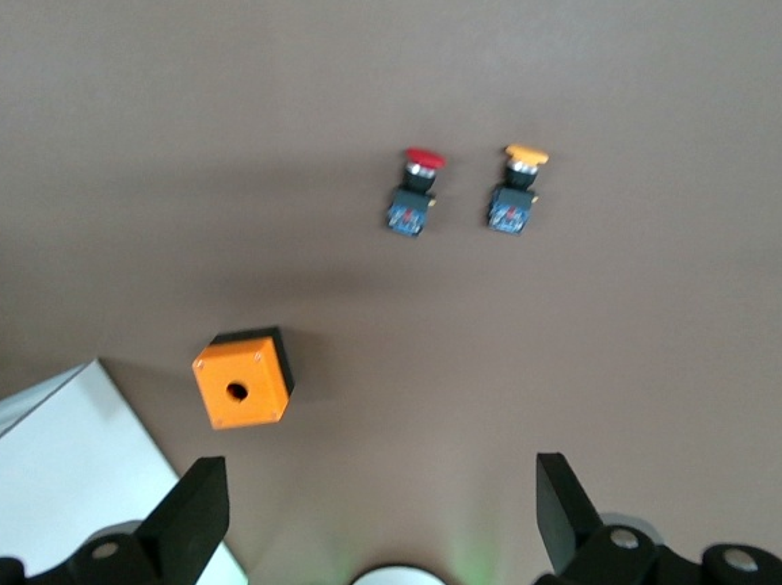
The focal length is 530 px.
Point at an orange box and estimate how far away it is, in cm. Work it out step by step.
Position in the image: (243, 375)
Endpoints: (237, 331), (250, 424)
Apparent size = sqrt((250 - 237)^2 + (424 - 331)^2) = 94 px
Real size: about 9.6 cm
Distance from the camera = focal length * real size / apparent size = 530 * 9.6 / 94 = 54.1 cm
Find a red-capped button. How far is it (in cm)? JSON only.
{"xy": [420, 156], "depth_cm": 47.8}
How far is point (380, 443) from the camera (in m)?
0.607
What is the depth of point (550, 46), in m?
0.466
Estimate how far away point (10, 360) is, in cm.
57.9
